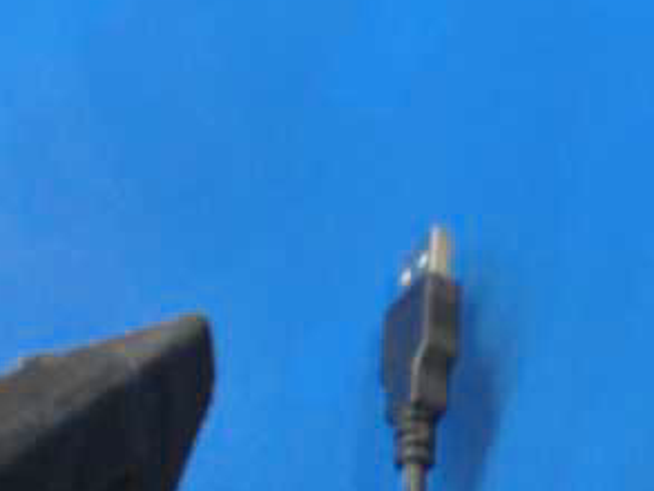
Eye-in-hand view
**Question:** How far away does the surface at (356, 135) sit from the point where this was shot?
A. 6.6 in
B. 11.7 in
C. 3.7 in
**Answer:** B

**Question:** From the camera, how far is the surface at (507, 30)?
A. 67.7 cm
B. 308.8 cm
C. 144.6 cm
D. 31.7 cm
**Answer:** D

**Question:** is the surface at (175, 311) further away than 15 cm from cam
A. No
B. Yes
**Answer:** B

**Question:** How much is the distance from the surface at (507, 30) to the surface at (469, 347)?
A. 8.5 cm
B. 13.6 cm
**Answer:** A

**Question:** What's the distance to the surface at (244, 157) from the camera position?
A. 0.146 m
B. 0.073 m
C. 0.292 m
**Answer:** C

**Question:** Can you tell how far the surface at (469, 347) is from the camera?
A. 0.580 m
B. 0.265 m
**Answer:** B

